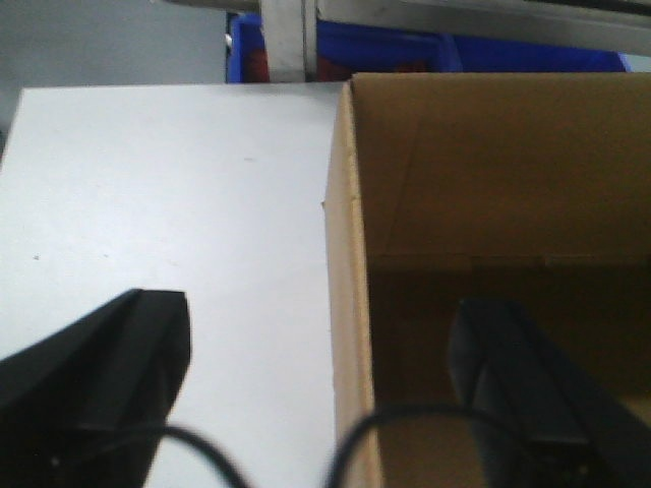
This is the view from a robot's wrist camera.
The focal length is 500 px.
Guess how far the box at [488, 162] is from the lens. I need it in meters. About 0.390 metres
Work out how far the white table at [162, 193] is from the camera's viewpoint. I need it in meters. About 0.559 metres
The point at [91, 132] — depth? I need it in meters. About 0.593 metres
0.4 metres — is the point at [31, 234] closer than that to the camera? No
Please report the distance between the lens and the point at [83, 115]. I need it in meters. About 0.604 metres
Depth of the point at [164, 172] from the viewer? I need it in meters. About 0.573 metres
